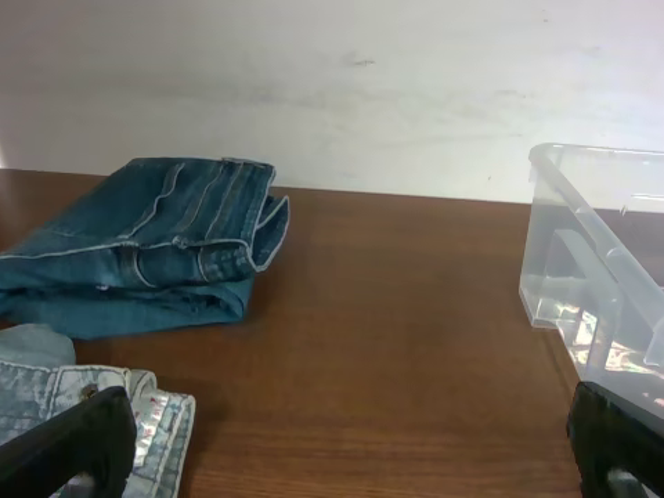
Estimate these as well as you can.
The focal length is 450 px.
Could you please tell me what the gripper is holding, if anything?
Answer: The gripper does not appear to be holding anything.
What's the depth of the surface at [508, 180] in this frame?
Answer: approximately 23.4 inches
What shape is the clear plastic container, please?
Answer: Box-shaped with an open top
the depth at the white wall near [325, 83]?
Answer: approximately 22.1 inches
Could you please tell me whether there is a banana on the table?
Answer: No, there is no banana on the table.
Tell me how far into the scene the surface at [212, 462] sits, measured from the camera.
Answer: approximately 10.7 inches
